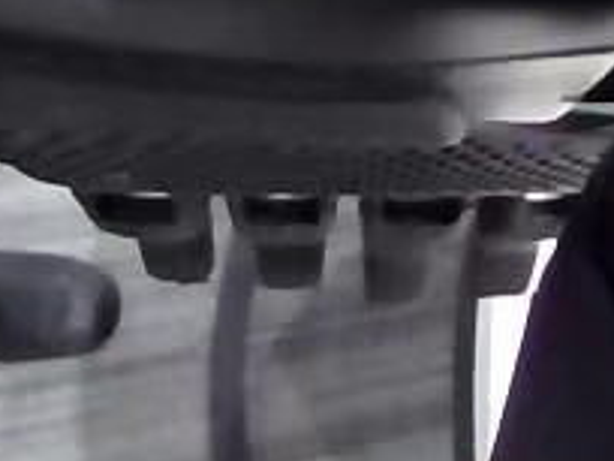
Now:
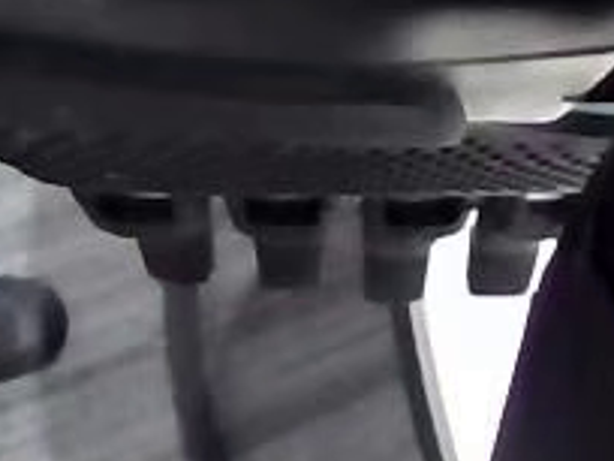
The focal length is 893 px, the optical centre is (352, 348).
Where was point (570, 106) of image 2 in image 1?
on the gripper
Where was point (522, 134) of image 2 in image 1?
on the gripper
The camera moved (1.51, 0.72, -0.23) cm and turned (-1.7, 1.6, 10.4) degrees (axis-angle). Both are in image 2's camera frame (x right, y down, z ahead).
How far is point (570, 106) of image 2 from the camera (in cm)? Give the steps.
Match in image 1: it moves with the camera, so can't triangulate
Depth by eye ~ 7.0 cm
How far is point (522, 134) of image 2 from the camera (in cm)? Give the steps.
Match in image 1: it moves with the camera, so can't triangulate
Depth by eye ~ 7.8 cm
